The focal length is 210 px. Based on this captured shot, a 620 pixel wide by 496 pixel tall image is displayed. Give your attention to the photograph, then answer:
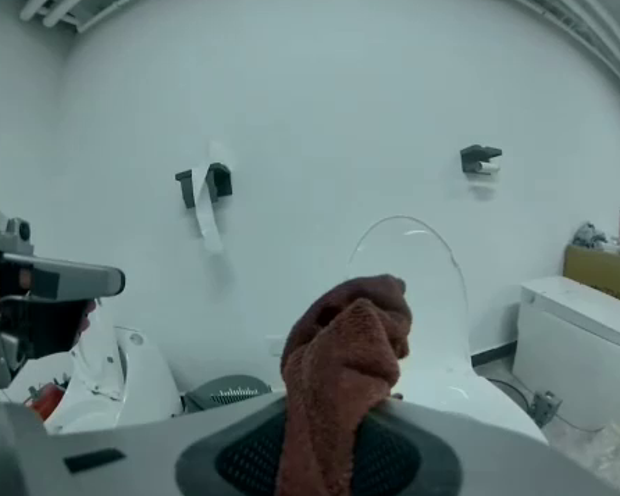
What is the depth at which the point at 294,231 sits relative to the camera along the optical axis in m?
0.816

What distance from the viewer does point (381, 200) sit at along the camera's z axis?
808 millimetres

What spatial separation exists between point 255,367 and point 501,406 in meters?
0.932

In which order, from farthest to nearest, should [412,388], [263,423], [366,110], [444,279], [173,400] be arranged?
[366,110] > [173,400] > [444,279] > [412,388] > [263,423]

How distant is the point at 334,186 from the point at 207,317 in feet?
2.500

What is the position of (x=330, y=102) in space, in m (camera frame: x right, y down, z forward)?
(0.072, -0.586, 0.780)

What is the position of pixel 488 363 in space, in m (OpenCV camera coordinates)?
(1.042, 0.623, 0.849)

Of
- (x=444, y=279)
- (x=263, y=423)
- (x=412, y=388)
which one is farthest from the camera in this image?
(x=444, y=279)

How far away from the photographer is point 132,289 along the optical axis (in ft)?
2.728

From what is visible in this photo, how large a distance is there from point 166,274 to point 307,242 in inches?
25.14

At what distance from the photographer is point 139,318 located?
2.767ft

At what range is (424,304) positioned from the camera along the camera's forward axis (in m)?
0.477

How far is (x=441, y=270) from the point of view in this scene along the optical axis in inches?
19.18

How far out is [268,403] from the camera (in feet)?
0.264

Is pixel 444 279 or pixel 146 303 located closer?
pixel 444 279

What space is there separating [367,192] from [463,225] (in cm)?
46.5

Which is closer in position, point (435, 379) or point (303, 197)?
point (435, 379)

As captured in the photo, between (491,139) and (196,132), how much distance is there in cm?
130.5

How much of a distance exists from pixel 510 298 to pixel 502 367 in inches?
16.35

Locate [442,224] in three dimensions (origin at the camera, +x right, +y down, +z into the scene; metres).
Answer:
(0.563, -0.119, 0.813)

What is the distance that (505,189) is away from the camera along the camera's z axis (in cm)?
79.4

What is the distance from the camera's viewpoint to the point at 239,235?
0.818 metres

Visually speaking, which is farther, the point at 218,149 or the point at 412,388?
the point at 218,149
